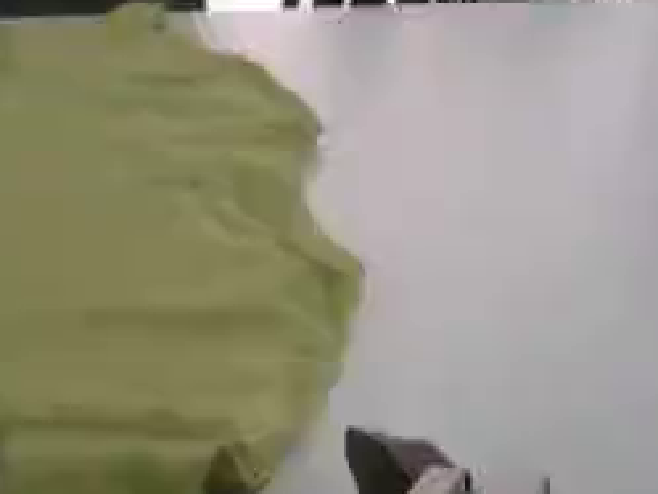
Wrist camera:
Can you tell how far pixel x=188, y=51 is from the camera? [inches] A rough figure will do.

Approx. 22 in.

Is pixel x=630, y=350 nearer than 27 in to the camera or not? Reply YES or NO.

YES.

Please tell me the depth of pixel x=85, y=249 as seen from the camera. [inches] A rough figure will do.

Approx. 14 in.

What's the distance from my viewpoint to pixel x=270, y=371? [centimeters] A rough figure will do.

Approx. 31 cm.

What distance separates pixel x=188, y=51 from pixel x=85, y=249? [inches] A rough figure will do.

Approx. 9 in.

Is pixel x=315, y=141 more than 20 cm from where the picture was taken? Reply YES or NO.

YES.

